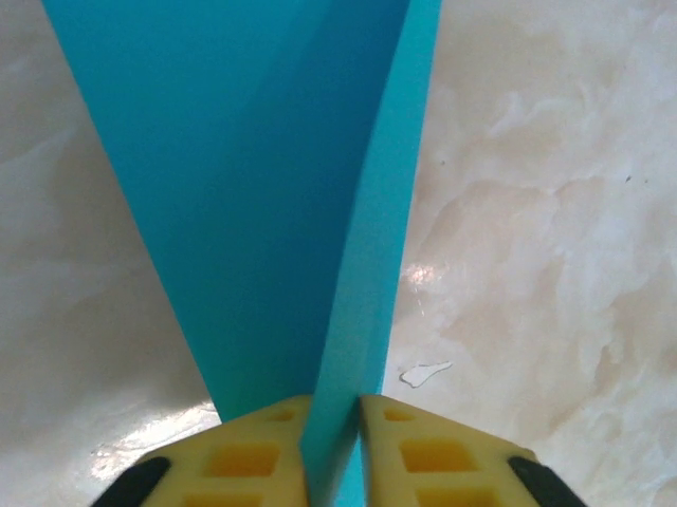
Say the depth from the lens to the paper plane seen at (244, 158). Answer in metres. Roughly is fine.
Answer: 0.08 metres
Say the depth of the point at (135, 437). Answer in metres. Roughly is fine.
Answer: 0.10 metres
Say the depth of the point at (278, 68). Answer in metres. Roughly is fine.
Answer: 0.08 metres
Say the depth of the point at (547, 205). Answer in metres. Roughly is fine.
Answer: 0.12 metres
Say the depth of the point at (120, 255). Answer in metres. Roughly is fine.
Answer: 0.08 metres
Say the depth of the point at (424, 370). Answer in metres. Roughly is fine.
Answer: 0.12 metres
